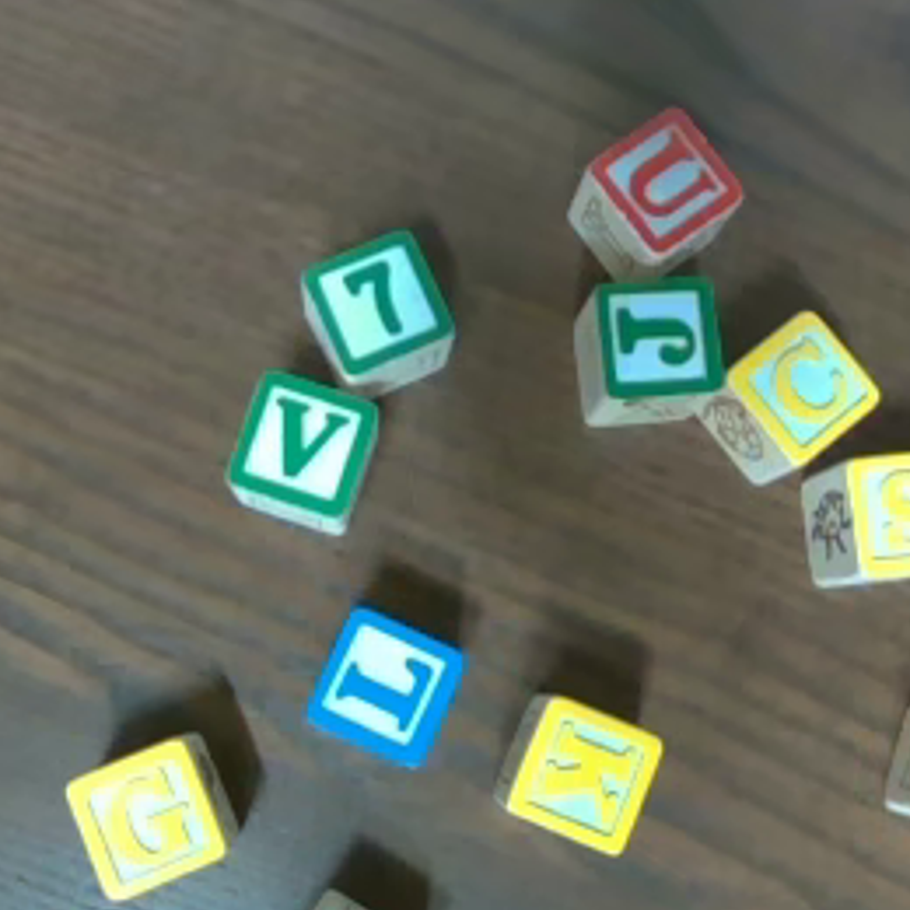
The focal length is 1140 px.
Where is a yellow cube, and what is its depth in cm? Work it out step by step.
Position in the image: (152, 810)
Edge pixels: (85, 845), (218, 791)
Apparent size = sqrt((218 - 85)^2 + (845 - 791)^2) = 144 px
Physical size: about 3.3 cm
Distance = focal length * physical size / apparent size = 1140 * 3.3 / 144 = 26.1 cm
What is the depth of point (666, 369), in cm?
28.2
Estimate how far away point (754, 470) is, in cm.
30.6
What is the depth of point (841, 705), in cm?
30.7
